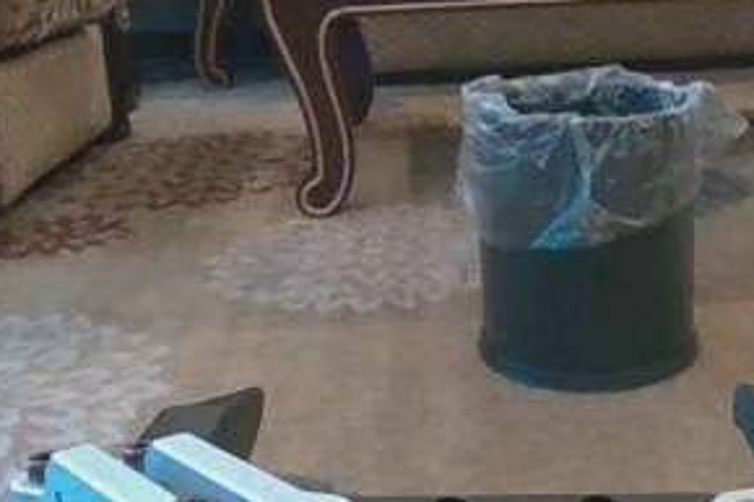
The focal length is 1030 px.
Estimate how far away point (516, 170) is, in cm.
94.8
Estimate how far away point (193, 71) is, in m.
3.025
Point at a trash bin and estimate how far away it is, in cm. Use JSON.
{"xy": [581, 170], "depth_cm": 91.4}
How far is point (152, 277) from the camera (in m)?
1.357
